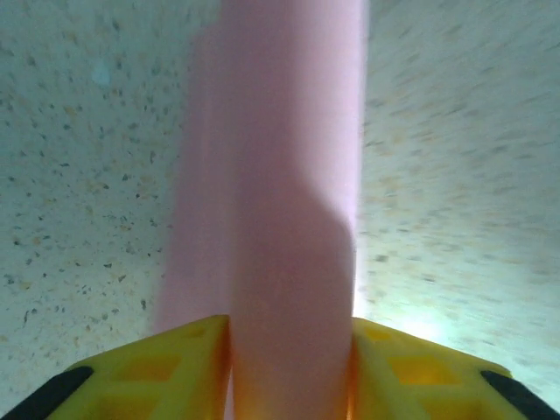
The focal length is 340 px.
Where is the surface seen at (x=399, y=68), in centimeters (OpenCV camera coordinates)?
(5.0, -5.9, 14.2)

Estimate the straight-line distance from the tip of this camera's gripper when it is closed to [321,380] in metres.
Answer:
0.02

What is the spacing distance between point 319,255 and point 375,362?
25 millimetres

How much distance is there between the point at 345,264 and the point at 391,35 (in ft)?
0.35

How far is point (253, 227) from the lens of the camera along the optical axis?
0.271 feet

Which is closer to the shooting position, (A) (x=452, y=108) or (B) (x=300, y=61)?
(B) (x=300, y=61)

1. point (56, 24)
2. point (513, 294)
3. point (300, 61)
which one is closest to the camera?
point (300, 61)

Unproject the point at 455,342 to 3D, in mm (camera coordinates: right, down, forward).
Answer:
(82, 62, 158)

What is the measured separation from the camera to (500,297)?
0.16m

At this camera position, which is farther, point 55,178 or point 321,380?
point 55,178

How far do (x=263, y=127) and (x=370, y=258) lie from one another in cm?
9.2

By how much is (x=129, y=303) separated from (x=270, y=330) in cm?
8.9

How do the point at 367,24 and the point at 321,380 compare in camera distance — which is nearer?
the point at 321,380

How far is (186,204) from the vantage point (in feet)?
0.46

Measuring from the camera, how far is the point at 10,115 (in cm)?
13.2

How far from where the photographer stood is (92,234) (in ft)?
0.46

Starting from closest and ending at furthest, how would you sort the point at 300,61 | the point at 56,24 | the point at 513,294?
1. the point at 300,61
2. the point at 56,24
3. the point at 513,294

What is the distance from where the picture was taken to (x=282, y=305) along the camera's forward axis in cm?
8.0

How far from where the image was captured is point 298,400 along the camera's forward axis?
81 mm

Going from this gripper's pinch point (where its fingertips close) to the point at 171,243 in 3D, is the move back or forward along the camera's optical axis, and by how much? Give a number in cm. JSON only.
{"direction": "forward", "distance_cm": 4.9}

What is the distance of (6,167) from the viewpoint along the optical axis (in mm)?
134

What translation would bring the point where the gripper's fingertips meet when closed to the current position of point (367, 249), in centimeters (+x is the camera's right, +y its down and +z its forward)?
(3.7, -1.7, 5.6)

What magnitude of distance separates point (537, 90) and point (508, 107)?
0.01 m

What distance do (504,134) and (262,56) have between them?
0.405 ft

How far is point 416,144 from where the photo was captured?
0.15m

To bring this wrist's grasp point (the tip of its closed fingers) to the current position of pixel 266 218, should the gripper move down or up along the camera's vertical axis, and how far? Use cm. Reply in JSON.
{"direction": "up", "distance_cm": 3.2}

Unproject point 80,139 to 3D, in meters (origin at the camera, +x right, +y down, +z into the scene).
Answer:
(-0.080, -0.028, 0.135)
